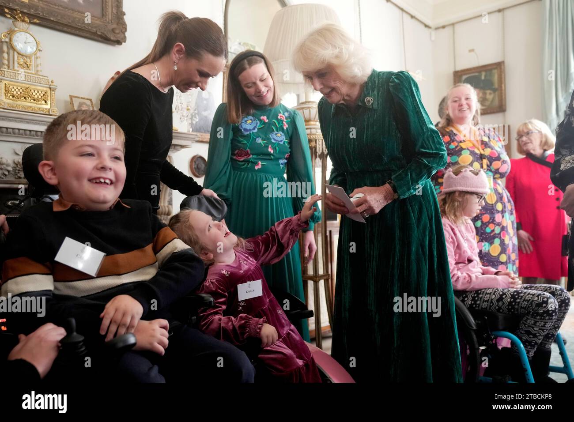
Q: Work out whether the red dress sleeve at (277, 240) or the wheelchair joystick control at (72, 342) is the more distant one. Reply in plain English.
A: Between the red dress sleeve at (277, 240) and the wheelchair joystick control at (72, 342), the more distant from the lens is the red dress sleeve.
Q: Planning a pinch grasp on the red dress sleeve at (277, 240): how wide is it? Reply in plain English.
A: Width-wise, the red dress sleeve at (277, 240) comes in at 0.10 meters.
Q: Could a parallel gripper set to 0.02 meters close around the wheelchair joystick control at (72, 342)? Return a boolean.
A: false
Q: depth from camera for the pink knit hat at (465, 182)
Reply in plain English.
A: From the lens, the pink knit hat at (465, 182) is about 2.26 meters away.
